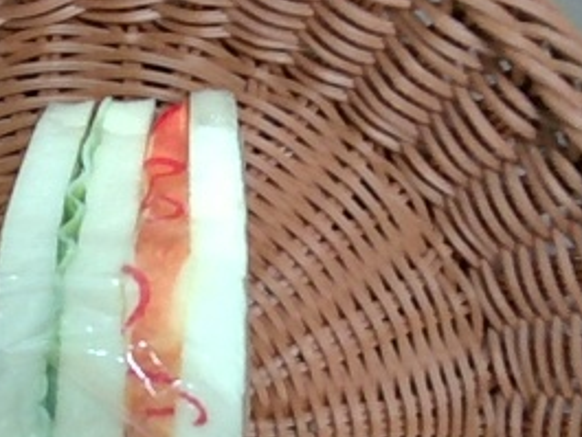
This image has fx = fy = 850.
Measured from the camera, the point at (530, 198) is 0.215 meters away.
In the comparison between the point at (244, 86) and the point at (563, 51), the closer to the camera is the point at (563, 51).
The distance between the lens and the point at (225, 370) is 0.151 meters.
